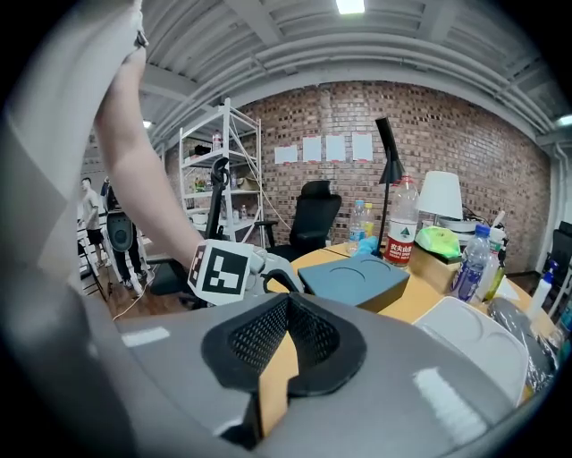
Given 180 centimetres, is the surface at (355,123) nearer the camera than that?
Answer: Yes.
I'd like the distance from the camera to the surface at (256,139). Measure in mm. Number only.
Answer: 1466
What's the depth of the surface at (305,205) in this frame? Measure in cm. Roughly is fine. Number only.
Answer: 127
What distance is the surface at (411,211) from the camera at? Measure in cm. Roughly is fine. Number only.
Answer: 30
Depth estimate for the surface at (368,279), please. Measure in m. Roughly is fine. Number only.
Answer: 0.26
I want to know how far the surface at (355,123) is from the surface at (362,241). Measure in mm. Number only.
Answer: 1305
